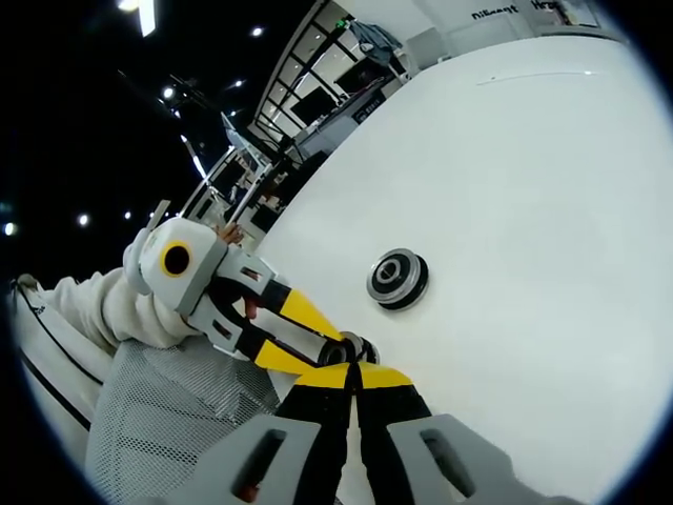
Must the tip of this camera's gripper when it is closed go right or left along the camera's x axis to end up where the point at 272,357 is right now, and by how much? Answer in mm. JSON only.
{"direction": "left", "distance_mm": 55}

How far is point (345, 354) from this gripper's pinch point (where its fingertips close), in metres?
0.012

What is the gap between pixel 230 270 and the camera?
17.3cm

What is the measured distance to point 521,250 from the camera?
0.345 ft

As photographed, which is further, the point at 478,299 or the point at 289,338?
the point at 289,338

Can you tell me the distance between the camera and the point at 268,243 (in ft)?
1.687

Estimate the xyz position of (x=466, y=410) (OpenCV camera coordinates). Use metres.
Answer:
(0.059, 0.075, 0.079)

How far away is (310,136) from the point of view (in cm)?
220.5

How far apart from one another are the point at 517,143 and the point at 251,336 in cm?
28.6

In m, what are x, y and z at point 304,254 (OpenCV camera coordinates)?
(-0.062, -0.007, 0.323)

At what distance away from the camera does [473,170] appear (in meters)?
0.172

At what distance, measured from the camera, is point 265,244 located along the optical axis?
0.527 m

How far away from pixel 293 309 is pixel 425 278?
3.58 inches

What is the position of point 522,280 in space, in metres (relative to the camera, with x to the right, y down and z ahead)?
(0.098, 0.012, 0.096)

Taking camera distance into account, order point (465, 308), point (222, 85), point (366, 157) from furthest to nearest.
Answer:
point (222, 85), point (366, 157), point (465, 308)

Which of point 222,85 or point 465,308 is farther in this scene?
point 222,85

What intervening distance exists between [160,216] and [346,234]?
5271 millimetres

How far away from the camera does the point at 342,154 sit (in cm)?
55.1

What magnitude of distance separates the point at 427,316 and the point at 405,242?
74 mm

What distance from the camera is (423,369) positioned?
11.1cm

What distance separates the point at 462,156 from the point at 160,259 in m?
0.292

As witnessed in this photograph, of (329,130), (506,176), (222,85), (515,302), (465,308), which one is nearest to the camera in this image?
(515,302)

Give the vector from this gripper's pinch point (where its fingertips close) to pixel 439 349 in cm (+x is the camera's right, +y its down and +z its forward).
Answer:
(4.8, -1.0, -1.3)

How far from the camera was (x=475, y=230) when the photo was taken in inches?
5.48

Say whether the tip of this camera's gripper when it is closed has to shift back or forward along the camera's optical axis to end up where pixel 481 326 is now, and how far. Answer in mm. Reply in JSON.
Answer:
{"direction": "back", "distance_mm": 24}

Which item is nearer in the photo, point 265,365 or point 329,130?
point 265,365

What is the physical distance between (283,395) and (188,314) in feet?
0.375
